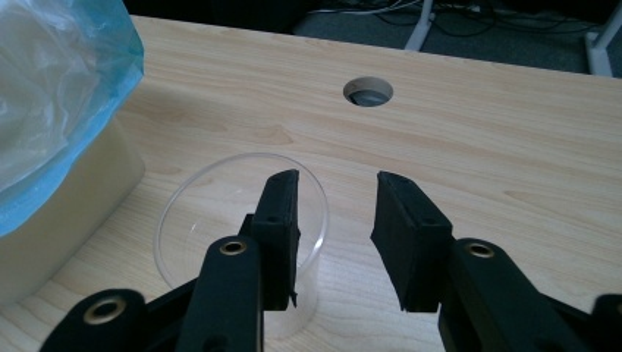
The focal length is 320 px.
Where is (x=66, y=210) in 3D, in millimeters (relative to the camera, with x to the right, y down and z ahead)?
(-163, 23, 212)

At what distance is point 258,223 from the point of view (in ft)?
0.24

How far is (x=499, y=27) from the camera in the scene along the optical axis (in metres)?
1.62

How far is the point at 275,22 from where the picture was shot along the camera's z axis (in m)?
1.52

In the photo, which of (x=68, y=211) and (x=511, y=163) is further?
(x=511, y=163)

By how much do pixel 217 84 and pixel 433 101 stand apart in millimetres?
225

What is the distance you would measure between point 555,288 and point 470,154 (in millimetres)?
111

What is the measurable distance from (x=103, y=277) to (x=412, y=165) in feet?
0.79

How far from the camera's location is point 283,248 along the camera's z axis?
0.246 feet

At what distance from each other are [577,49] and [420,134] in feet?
5.70

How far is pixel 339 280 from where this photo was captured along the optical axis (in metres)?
0.20

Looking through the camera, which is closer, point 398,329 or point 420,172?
point 398,329

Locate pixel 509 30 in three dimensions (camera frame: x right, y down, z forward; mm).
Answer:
(1011, -742, 1594)

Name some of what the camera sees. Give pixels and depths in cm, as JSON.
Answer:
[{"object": "cup", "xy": [213, 220], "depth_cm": 23.7}, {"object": "bag", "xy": [50, 94], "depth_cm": 17.5}]

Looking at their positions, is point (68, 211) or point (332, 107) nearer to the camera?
point (68, 211)

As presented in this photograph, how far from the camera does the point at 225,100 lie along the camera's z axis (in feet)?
1.08

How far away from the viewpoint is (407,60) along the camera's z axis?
0.35m

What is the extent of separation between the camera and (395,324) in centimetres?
18.4
